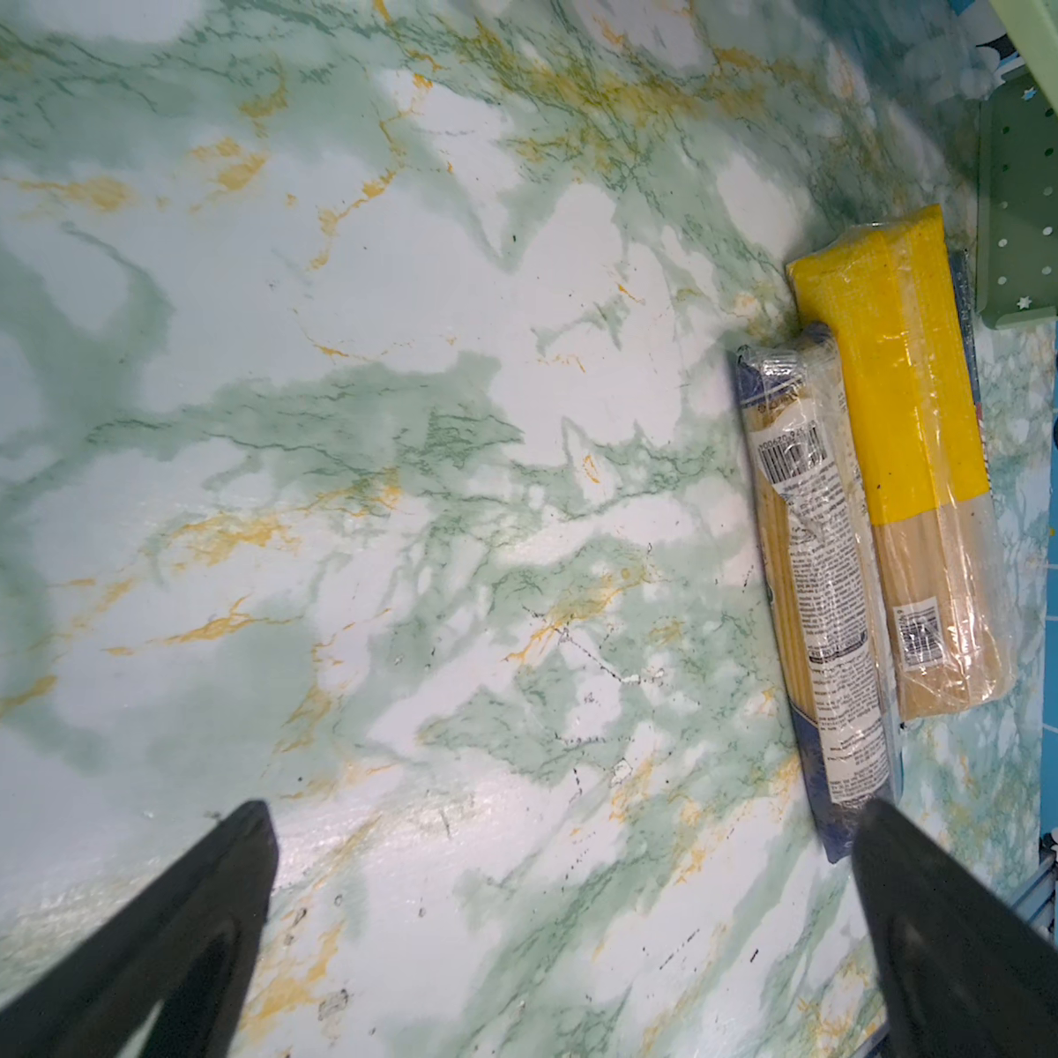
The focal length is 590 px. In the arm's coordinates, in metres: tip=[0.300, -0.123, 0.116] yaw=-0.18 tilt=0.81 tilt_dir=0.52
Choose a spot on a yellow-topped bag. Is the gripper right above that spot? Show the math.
Yellow-topped bag: pixel (874, 284)
Where the gripper would land: (333, 683)
Gap right in the image ≈ 0.259 m
Gap up in the image ≈ 0.154 m
Image right, in the arm's axes = (cos(yaw), sin(yaw)) = (cos(-0.18), sin(-0.18)) = (0.984, -0.179)
Image up, in the arm's axes = (-sin(yaw), cos(yaw)) = (0.179, 0.984)
Move = gap right · image right + gap up · image up = 0.259 · (0.984, -0.179) + 0.154 · (0.179, 0.984) = (0.282, 0.105) m
Target = tip + move = (0.300, -0.123) + (0.282, 0.105) = (0.582, -0.018) m
Length of the move = √(0.282² + 0.105²) = 0.301 m
Lined up (within 0.02 m)? 0.301 ≥ 0.02, so no
